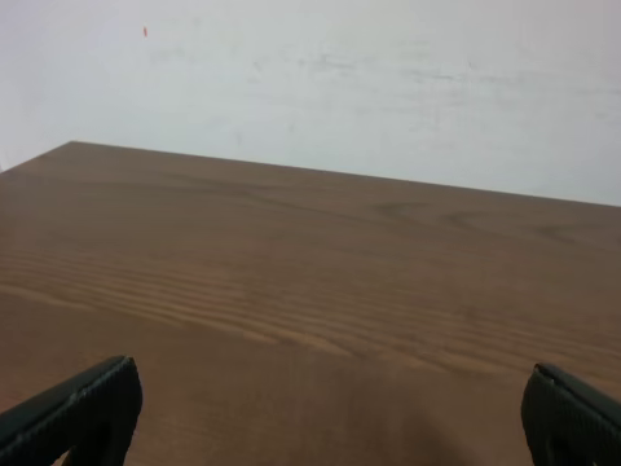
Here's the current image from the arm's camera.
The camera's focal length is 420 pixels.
depth check: point (67, 409) beyond point (16, 249)?
=> No
depth of point (608, 190)
A rough figure will do. Reply in plain English.
=> Maybe 586 mm.
In terms of distance from the camera, does point (177, 423) exceed point (66, 82)?
=> No
Need depth of point (229, 312) from the camera. A rough figure will do. Reply in plain English.
=> About 364 mm.
Tell me if point (104, 188) is nearer to the camera than 250 mm.
=> No
